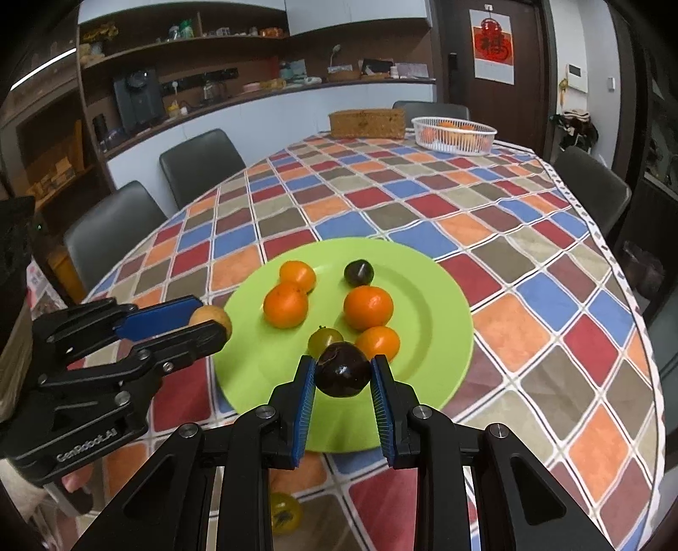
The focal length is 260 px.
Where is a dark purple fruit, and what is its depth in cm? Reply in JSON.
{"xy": [342, 368], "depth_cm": 10.8}
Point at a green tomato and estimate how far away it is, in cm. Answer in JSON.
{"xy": [323, 337], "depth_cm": 18.7}
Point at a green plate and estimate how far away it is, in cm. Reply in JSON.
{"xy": [432, 322], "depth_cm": 20.4}
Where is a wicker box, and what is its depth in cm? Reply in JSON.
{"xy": [354, 123], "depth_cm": 74.3}
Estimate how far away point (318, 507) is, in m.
0.12
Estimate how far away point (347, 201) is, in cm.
40.4
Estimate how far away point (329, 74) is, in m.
1.53
